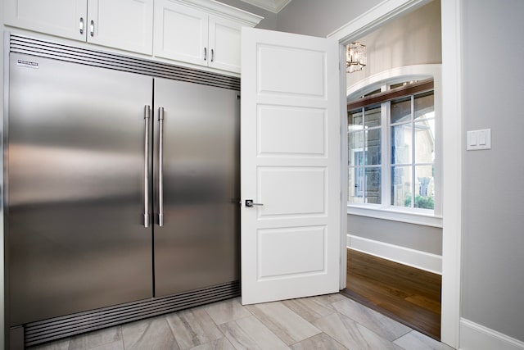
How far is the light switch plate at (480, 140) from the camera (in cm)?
155.9
